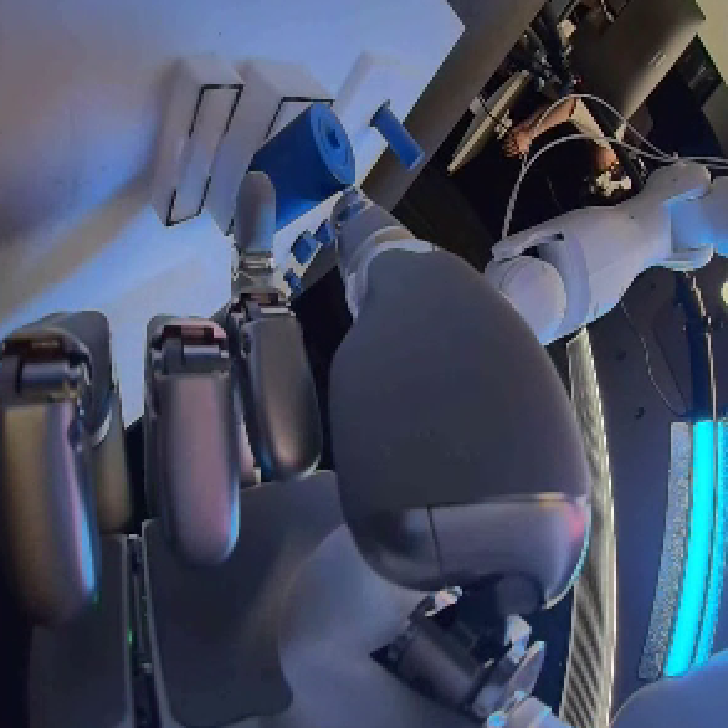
What's nearer the camera in this picture, the spot at (247, 155) or the spot at (361, 48)? -> the spot at (247, 155)
Between the spot at (120, 21) and the spot at (545, 242), how far is it? -> 0.392 m
Who is nearer to the camera, the spot at (567, 259) or the spot at (120, 21)? -> the spot at (120, 21)
